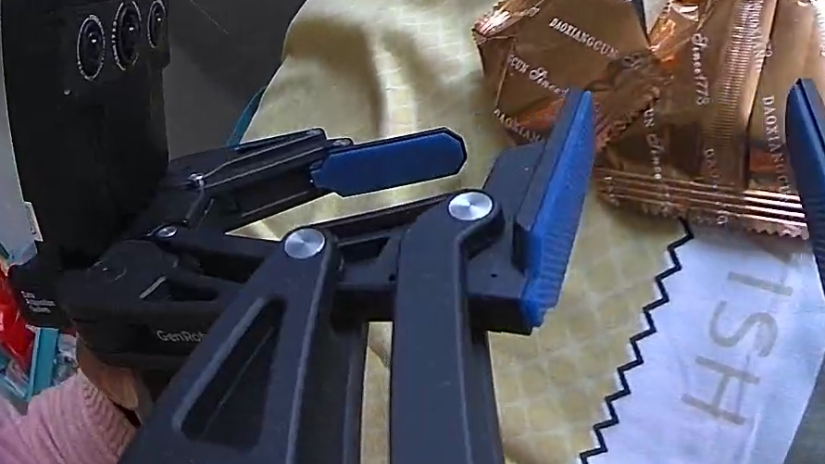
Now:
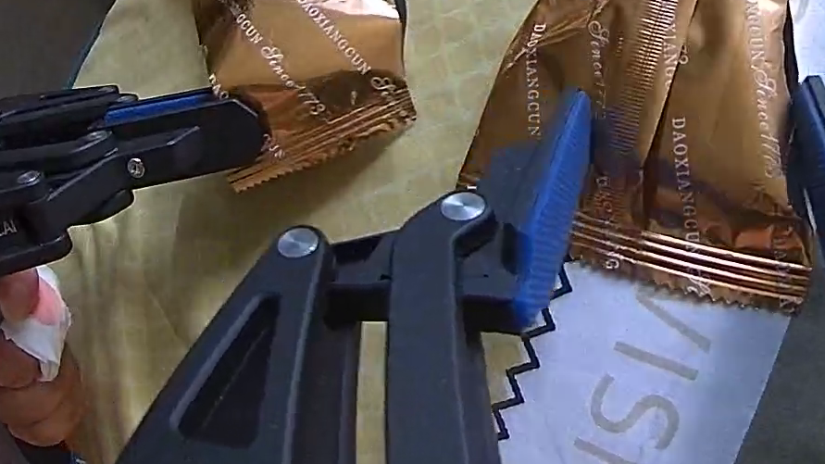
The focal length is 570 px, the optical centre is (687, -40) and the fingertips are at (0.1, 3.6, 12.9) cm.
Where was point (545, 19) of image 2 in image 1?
[659, 41]
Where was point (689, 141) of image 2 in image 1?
[774, 107]
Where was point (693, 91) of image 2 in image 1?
[779, 75]
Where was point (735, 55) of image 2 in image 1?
[809, 46]
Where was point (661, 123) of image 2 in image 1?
[754, 103]
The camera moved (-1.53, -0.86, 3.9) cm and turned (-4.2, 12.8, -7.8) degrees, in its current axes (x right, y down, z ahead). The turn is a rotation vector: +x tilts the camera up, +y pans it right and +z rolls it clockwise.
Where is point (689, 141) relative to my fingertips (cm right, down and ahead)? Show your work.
Match in image 1: (774, 107)
Lens distortion: small
Without the rotation = (774, 107) rotated by (4.2, -12.8, 7.8) degrees = (628, 64)
Shift in y = 64 - 141 = -77 px
Pixels from centre = 64 - (-40) = 104 px
Depth = (focal length * move down - pixels from centre * move ahead) / shift = (570 * (-0.86) - 104 * 3.9) / (-77) = (-490.2 - 405.6) / (-77) = -895.8 / (-77) = 11.6 cm
Right of the camera = (x - centre x) * depth / focal length = (689 - 687) * 11.6 / 570 = 0.0 cm
Down from the camera = (y - centre y) * depth / focal length = (141 - (-40)) * 11.6 / 570 = 3.7 cm
Offset = (right, down, depth) - fingertips = (0.0, 3.7, 11.6) - (0.1, 3.6, 12.9) = (-0.1, 0.1, -1.3) cm
Between the fingers? yes
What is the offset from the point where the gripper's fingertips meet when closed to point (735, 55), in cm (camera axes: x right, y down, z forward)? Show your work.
Match in image 1: (809, 46)
Lens distortion: small
Without the rotation = (809, 46) rotated by (4.2, -12.8, 7.8) degrees = (670, 9)
Shift in x = 670 - 735 = -65 px
Pixels from centre = 670 - 687 = -17 px
Depth = (focal length * move right - pixels from centre * move ahead) / shift = (570 * (-1.53) - (-17) * 3.9) / (-65) = (-872.1 - (-66.3)) / (-65) = -805.8 / (-65) = 12.4 cm
Right of the camera = (x - centre x) * depth / focal length = (735 - 687) * 12.4 / 570 = 1.0 cm
Down from the camera = (y - centre y) * depth / focal length = (55 - (-40)) * 12.4 / 570 = 2.1 cm
Offset = (right, down, depth) - fingertips = (1.0, 2.1, 12.4) - (0.1, 3.6, 12.9) = (0.9, -1.5, -0.5) cm
Between the fingers? maybe
